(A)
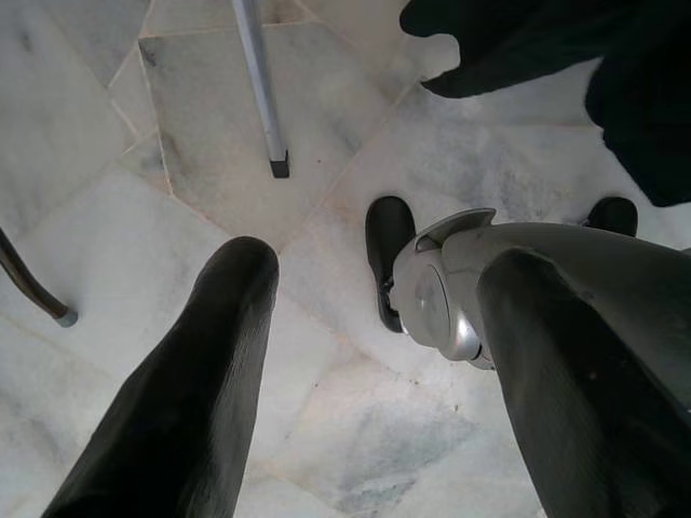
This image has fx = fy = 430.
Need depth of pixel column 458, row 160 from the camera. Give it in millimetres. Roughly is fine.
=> 592 mm
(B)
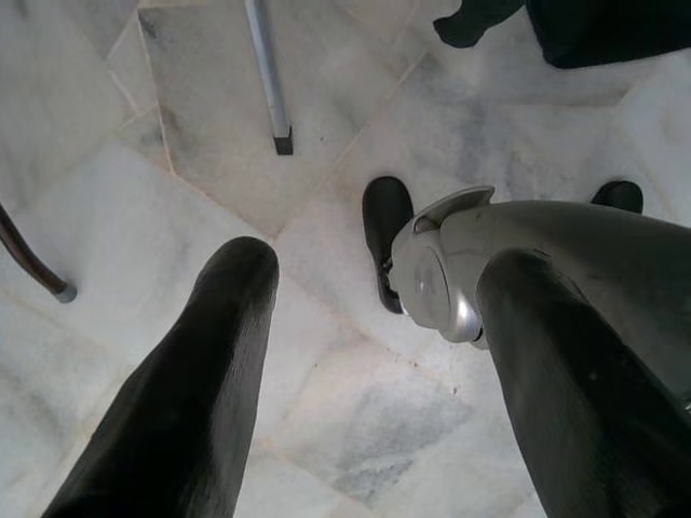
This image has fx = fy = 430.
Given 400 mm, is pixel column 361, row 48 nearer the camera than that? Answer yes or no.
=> no
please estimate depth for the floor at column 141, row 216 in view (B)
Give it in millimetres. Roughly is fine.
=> 592 mm
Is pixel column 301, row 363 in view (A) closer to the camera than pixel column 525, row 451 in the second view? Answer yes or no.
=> no
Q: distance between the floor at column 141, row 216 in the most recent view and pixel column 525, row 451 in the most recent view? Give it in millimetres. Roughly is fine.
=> 605 mm
